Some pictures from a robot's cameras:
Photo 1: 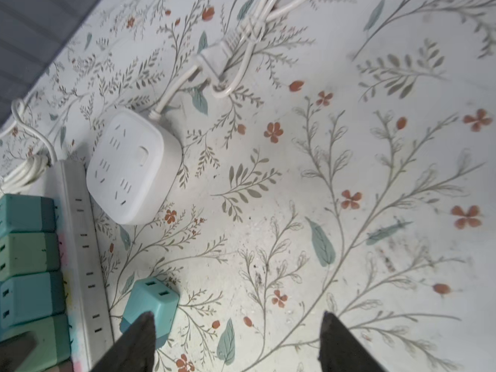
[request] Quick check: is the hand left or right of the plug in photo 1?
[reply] Right
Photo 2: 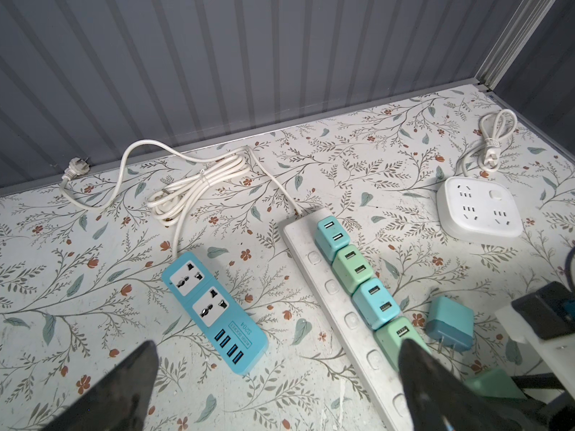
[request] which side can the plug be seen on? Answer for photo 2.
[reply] Right
